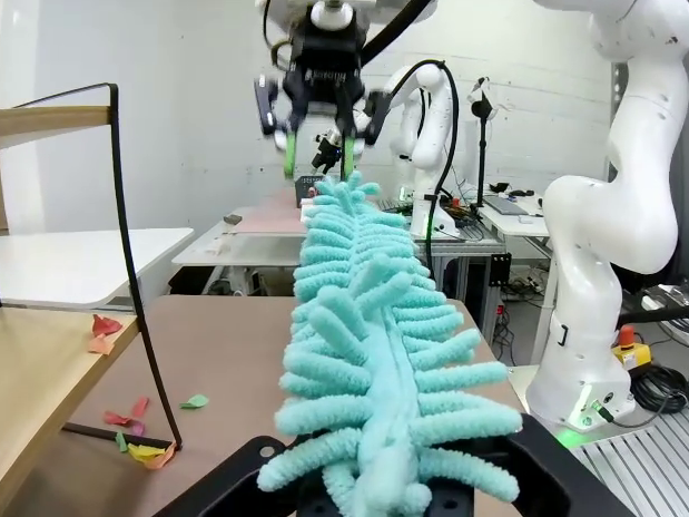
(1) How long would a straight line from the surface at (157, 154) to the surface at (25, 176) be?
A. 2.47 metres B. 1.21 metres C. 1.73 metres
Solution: B. 1.21 metres
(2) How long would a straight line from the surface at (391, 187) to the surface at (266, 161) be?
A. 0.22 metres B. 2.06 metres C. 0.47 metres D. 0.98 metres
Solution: D. 0.98 metres
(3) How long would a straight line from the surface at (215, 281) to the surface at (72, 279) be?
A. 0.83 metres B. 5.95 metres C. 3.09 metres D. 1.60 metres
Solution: D. 1.60 metres
